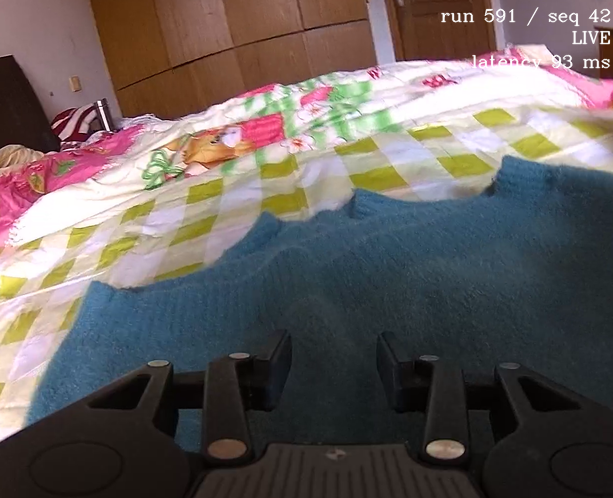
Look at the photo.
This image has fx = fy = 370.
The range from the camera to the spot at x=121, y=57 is 1.903 m.
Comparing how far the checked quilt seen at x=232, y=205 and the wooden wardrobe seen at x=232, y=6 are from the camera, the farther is the wooden wardrobe.
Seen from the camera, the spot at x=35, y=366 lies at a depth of 0.262 m.
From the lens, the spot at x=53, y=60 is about 1.381 m away.
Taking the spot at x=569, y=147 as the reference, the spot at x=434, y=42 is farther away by 2.077 m.
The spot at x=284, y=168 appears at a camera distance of 0.493 m.
